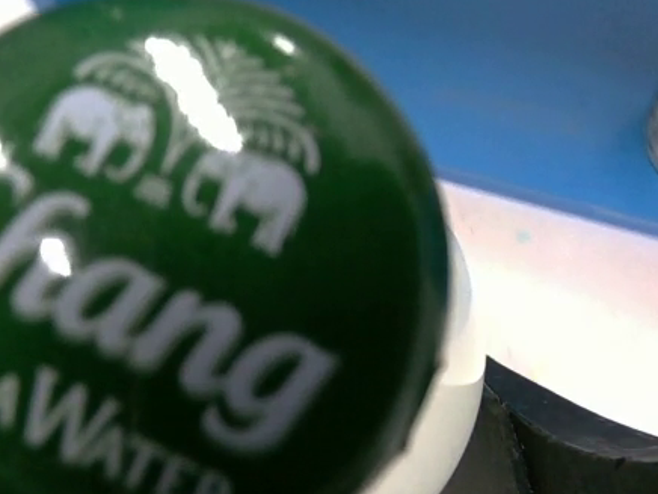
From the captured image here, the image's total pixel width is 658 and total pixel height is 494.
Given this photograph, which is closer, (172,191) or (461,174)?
(172,191)

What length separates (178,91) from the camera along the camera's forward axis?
6.7cm

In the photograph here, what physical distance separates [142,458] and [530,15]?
0.967ft

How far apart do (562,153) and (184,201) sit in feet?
0.79

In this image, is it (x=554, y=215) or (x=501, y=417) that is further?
(x=554, y=215)

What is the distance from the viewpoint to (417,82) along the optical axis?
0.921 ft

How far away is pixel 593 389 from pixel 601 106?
12.7 cm

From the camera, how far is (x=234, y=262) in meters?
0.06

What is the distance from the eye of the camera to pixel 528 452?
73 millimetres

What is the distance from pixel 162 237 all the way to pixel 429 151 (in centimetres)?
22.0

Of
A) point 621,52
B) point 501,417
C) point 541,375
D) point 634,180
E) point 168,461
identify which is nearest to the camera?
point 168,461

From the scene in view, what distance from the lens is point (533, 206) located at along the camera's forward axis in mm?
268

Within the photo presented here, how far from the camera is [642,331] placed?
249 mm

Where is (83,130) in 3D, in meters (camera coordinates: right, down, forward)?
(-0.027, -0.013, 0.064)

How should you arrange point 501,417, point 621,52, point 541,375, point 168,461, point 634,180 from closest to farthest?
1. point 168,461
2. point 501,417
3. point 541,375
4. point 634,180
5. point 621,52

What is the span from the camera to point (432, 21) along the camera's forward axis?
0.29 m

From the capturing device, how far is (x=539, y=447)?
0.07 m

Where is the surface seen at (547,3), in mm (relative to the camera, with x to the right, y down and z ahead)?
(107, -119, 297)

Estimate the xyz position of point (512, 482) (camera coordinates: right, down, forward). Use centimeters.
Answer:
(2.4, 3.1, 7.8)

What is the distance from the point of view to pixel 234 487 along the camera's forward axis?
62 millimetres

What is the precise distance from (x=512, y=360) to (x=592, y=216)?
7.4 cm

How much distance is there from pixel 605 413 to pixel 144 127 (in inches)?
9.08

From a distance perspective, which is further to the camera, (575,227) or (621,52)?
(621,52)
